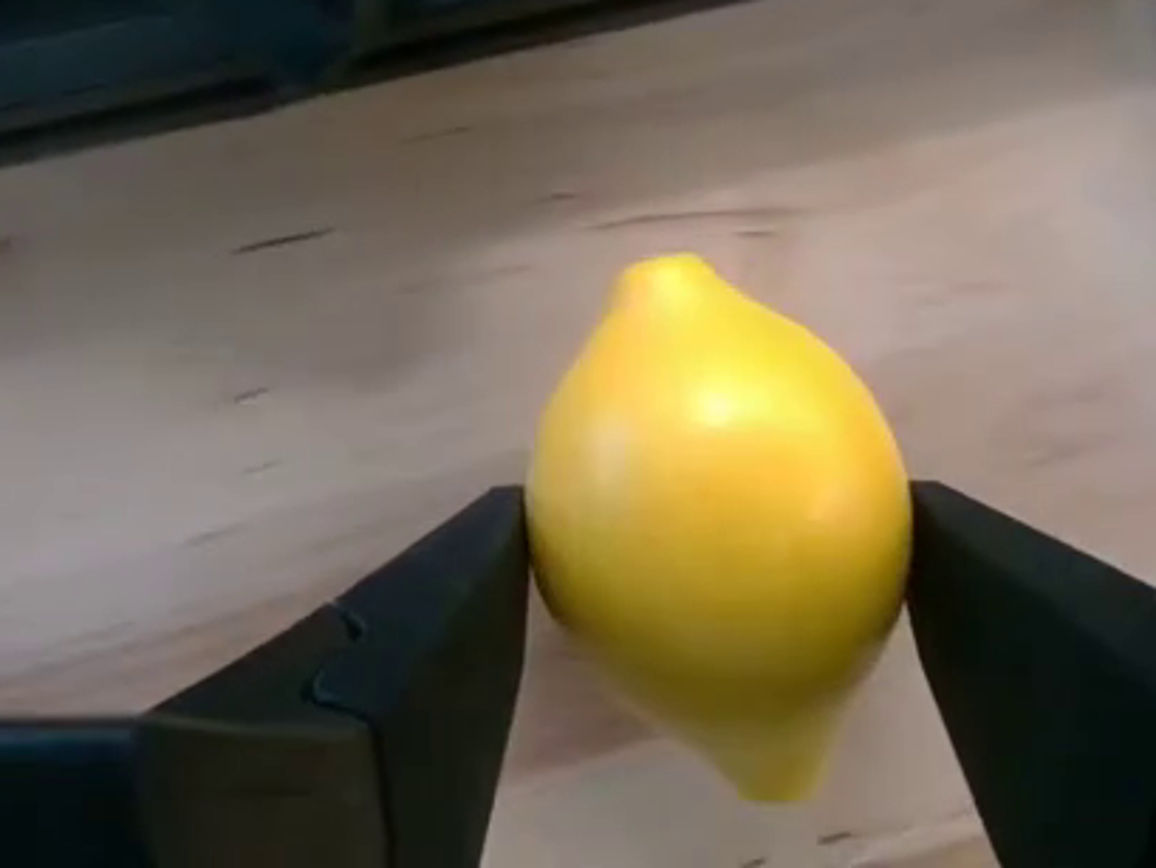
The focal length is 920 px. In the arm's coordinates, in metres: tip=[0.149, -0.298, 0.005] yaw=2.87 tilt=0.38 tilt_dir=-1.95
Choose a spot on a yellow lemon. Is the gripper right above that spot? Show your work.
Yellow lemon: pixel (719, 507)
Going straight down, the gripper lands at: (731, 513)
Gap right in the image ≈ -0.005 m
Gap up in the image ≈ 0.004 m
Image right, in the arm's axes = (cos(yaw), sin(yaw)) = (cos(2.87), sin(2.87)) = (-0.963, 0.268)
Image up, in the arm's axes = (-sin(yaw), cos(yaw)) = (-0.268, -0.963)
Move = gap right × image right + gap up × image up = -0.005 × (-0.963, 0.268) + 0.004 × (-0.268, -0.963) = (0.004, -0.005) m
Target = tip + move = (0.149, -0.298) + (0.004, -0.005) = (0.153, -0.303) m
Distance to move = √(0.004² + (-0.005)²) = 0.006 m
Lined up (within 0.02 m)? 0.006 < 0.02, so yes
